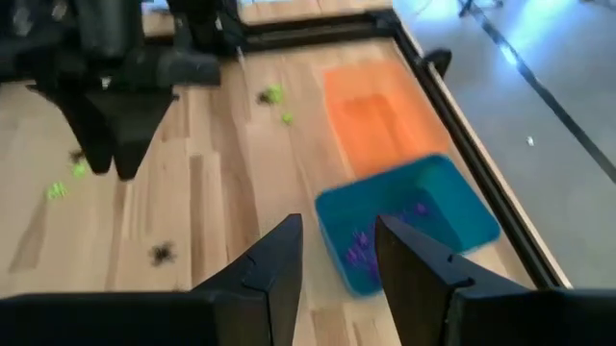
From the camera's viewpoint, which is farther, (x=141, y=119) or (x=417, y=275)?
(x=141, y=119)

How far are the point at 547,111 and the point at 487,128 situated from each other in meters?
0.403

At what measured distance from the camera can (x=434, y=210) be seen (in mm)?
426

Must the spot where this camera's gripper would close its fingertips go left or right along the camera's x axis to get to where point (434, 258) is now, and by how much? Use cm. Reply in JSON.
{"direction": "right", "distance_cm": 1.7}

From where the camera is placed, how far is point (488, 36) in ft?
6.864

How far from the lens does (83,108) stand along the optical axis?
9.41 inches

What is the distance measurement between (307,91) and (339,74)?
2.57 inches

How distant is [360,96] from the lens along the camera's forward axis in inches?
21.37

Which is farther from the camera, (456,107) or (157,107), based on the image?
(456,107)

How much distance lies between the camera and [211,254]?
0.389 m

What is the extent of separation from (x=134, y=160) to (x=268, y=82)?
353 millimetres

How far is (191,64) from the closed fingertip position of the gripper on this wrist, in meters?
0.151

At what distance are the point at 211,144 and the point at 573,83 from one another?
2254 mm

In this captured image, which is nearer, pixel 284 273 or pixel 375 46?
pixel 284 273

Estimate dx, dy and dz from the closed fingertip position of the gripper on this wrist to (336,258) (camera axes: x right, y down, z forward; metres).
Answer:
(0.013, 0.071, 0.219)

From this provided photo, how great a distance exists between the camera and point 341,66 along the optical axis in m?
0.566

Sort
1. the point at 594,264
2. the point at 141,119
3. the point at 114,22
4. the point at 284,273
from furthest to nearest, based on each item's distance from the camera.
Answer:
the point at 594,264 > the point at 141,119 > the point at 114,22 > the point at 284,273

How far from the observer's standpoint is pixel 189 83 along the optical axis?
0.198 m

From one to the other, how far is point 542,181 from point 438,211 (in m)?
1.397

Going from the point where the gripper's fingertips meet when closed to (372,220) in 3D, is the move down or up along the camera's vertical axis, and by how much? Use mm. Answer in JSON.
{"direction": "down", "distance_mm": 45}

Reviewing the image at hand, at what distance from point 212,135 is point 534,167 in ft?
5.283

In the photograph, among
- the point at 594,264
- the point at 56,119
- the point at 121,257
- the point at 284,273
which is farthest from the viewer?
the point at 594,264

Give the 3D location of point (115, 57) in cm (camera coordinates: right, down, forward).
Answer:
(-13.7, -8.0, 21.3)

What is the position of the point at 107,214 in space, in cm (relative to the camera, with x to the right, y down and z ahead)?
(-27.6, 5.6, 41.3)

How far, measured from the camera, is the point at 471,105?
5.685 feet

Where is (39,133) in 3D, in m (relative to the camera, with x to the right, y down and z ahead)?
(-0.429, -0.062, 0.483)

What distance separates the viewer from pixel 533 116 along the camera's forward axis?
5.575ft
